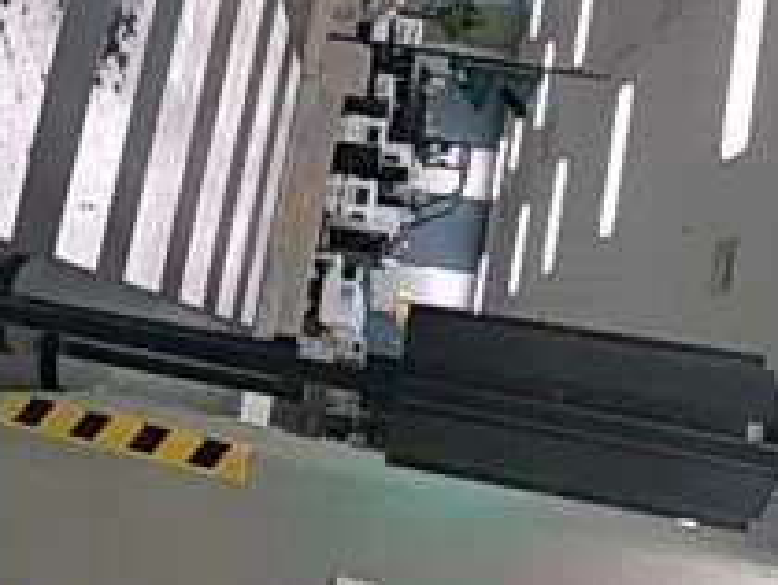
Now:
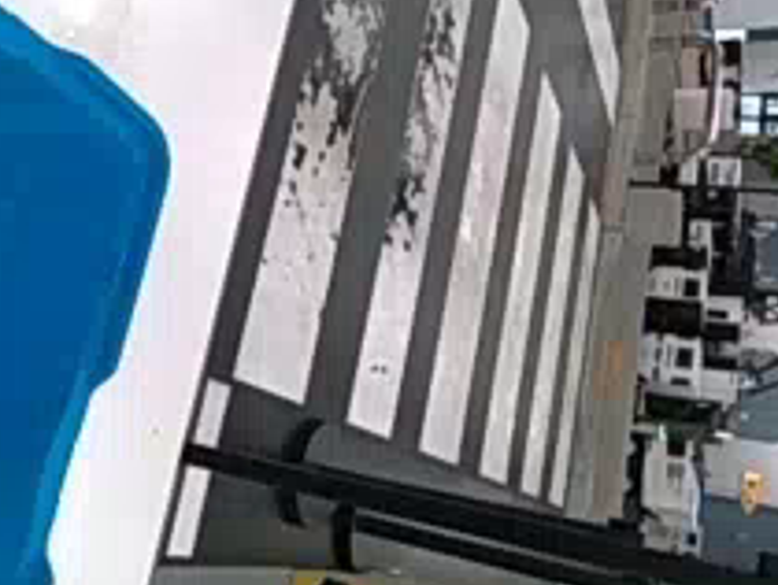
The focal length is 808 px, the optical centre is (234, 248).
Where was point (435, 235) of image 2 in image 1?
[145, 77]
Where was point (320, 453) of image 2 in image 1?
[27, 286]
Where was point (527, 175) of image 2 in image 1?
[237, 23]
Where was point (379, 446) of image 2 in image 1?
[85, 277]
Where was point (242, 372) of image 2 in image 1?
out of view
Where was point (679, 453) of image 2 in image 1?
[351, 277]
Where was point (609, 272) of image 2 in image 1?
[306, 117]
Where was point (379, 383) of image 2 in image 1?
[86, 219]
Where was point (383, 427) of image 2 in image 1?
[89, 260]
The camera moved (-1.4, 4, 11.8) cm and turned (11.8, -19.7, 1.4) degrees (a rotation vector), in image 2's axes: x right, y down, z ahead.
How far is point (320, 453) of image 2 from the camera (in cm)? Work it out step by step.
Match in image 1: (27, 286)
Lens distortion: small
Without the rotation = (27, 286) rotated by (-11.8, 19.7, -1.4) degrees = (311, 457)
Shift in x = 311 - 320 = -9 px, too small to triangulate
Depth by eye ≈ 237.8 cm
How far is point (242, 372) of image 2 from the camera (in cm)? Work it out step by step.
Match in image 1: out of view, so can't triangulate
Depth by eye ≈ 203.3 cm
